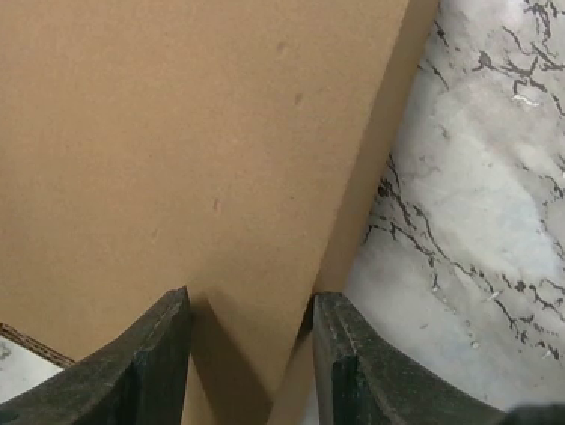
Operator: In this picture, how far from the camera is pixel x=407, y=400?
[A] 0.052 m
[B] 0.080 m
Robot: [B] 0.080 m
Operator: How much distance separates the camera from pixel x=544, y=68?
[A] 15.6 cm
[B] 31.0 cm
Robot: [A] 15.6 cm
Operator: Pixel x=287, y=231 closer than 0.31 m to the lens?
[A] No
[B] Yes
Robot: [B] Yes
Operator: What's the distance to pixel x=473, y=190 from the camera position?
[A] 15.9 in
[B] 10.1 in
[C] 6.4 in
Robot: [C] 6.4 in
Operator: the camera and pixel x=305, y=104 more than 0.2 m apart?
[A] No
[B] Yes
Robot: [A] No
